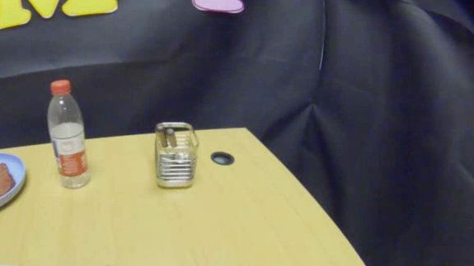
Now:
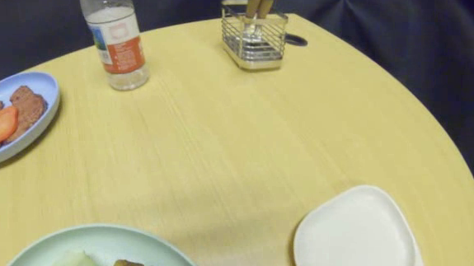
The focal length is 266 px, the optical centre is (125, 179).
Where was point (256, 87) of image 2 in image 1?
[161, 201]
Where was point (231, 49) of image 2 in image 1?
[157, 166]
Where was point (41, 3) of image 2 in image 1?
[39, 93]
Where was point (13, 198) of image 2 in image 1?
out of view
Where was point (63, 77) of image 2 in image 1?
[32, 165]
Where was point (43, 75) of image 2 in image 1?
[18, 160]
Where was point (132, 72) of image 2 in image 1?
[76, 176]
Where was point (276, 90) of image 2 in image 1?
[179, 202]
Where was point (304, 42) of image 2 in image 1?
[231, 160]
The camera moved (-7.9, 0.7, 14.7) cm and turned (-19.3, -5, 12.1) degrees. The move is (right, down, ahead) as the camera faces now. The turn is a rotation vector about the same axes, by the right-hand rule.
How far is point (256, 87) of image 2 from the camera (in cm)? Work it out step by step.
Match in image 1: (161, 201)
Lens distortion: too large to triangulate
Depth ≈ 31.4 cm
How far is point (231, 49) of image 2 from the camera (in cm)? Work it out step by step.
Match in image 1: (157, 166)
Lens distortion: too large to triangulate
Depth ≈ 33.6 cm
